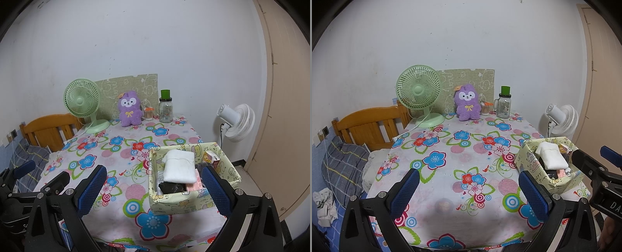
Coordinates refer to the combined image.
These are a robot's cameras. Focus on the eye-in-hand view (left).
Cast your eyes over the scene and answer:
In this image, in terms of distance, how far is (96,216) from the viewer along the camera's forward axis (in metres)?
0.224

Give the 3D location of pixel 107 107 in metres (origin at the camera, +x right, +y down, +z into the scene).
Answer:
(-0.324, -0.172, 0.771)

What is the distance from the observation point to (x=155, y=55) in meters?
0.633

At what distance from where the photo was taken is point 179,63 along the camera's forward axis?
0.664 metres

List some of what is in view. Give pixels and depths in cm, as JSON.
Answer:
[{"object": "yellow cartoon-print box", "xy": [174, 203], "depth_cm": 18.6}, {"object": "folded white towel", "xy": [179, 168], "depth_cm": 24.6}]

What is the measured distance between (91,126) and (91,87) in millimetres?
259

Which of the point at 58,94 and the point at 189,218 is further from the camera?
the point at 58,94

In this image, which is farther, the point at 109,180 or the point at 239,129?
the point at 239,129

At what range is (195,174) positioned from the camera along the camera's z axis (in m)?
0.233

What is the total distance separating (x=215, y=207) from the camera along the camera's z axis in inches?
8.99

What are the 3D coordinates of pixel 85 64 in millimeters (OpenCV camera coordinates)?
(-454, -458, 607)

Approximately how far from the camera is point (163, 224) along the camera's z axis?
0.698 ft

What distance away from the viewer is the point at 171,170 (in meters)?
0.244

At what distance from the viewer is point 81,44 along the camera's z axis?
529 millimetres

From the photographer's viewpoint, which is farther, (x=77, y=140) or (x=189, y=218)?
(x=77, y=140)

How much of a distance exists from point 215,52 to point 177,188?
0.879 m

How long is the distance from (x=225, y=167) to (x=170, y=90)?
0.623 metres

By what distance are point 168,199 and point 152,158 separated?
128mm
